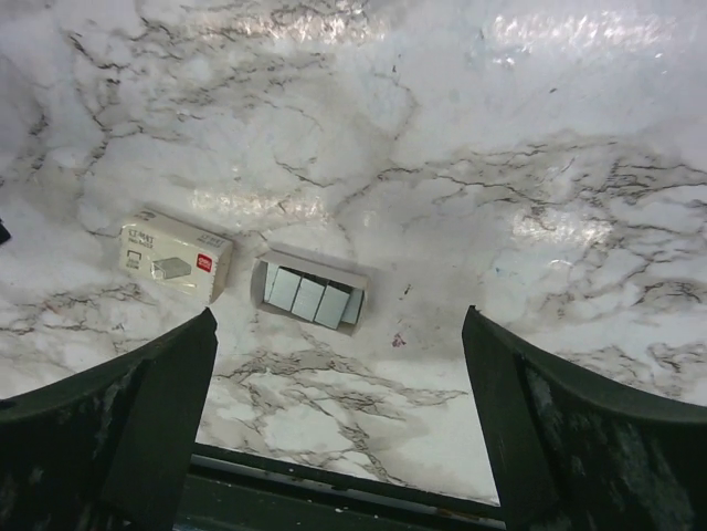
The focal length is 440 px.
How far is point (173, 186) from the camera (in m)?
0.22
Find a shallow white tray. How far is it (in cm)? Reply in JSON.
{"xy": [262, 277], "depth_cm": 21.7}
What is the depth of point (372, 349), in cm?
23.7
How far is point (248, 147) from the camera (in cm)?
20.5
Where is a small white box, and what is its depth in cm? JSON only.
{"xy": [177, 257], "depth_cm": 21.9}
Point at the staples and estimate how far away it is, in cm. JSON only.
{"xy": [310, 295], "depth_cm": 21.7}
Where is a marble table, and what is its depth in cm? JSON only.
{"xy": [464, 133], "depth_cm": 18.4}
